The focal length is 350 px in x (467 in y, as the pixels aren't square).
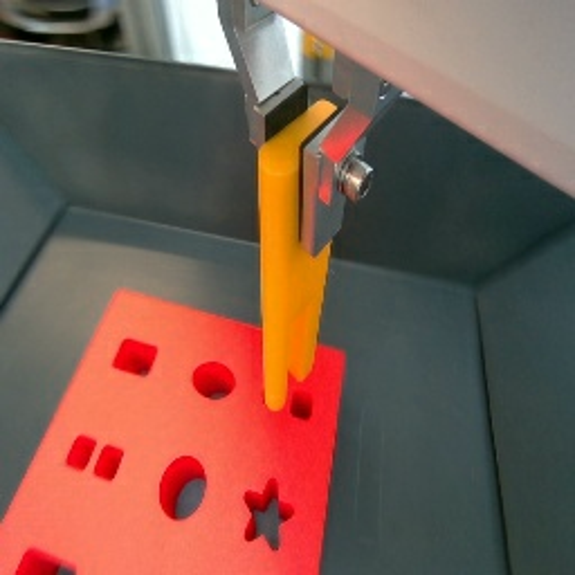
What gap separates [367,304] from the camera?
400mm

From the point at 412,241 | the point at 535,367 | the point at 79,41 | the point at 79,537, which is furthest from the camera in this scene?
the point at 79,41

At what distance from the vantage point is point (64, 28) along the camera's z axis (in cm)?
54.4

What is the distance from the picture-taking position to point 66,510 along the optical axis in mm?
255

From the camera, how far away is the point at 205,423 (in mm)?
286

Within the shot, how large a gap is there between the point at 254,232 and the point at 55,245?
0.253m

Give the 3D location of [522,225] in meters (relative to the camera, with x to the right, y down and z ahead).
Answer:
(0.246, -0.047, 0.354)

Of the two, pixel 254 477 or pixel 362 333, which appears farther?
pixel 362 333

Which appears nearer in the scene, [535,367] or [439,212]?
[535,367]

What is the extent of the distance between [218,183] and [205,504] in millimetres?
260

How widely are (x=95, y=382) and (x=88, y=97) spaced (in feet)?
0.755

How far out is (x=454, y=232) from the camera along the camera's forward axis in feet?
1.246

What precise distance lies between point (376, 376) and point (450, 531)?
11.8 cm

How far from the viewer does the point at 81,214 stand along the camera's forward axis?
1.527 feet

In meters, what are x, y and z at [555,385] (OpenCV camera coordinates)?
(0.237, 0.063, 0.300)

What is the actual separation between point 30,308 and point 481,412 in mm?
491

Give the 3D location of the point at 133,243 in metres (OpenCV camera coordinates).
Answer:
(-0.186, -0.041, 0.442)

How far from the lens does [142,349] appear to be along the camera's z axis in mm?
326

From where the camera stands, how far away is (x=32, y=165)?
1.438 ft

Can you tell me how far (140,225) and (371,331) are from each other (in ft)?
1.008

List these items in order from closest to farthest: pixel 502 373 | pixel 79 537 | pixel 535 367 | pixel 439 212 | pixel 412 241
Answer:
1. pixel 79 537
2. pixel 535 367
3. pixel 502 373
4. pixel 439 212
5. pixel 412 241

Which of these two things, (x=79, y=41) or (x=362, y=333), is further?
(x=79, y=41)

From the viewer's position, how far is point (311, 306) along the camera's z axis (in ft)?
0.632
